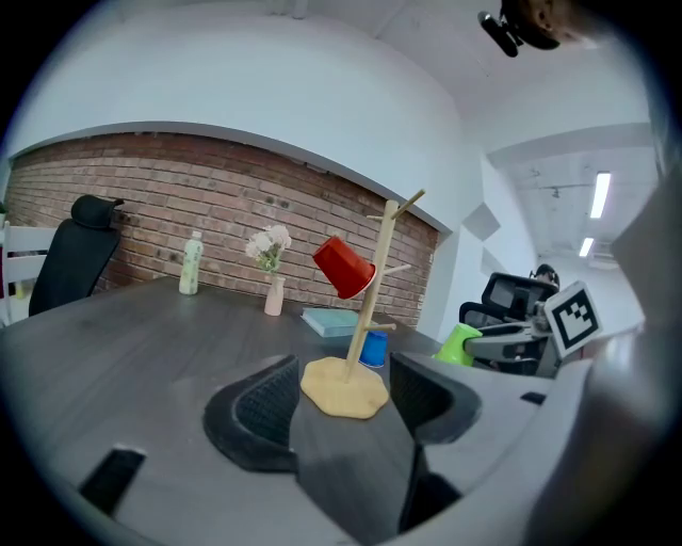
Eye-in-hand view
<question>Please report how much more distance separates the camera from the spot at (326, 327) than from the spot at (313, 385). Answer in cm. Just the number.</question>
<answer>22.4</answer>
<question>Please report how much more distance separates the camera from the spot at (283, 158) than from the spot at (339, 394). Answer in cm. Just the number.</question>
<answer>44.5</answer>
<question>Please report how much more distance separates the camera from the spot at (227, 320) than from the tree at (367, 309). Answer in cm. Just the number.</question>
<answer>12.3</answer>
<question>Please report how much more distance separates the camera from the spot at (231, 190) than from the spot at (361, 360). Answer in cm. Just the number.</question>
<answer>24.0</answer>
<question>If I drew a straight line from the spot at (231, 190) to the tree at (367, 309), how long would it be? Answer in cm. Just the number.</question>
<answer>78.3</answer>
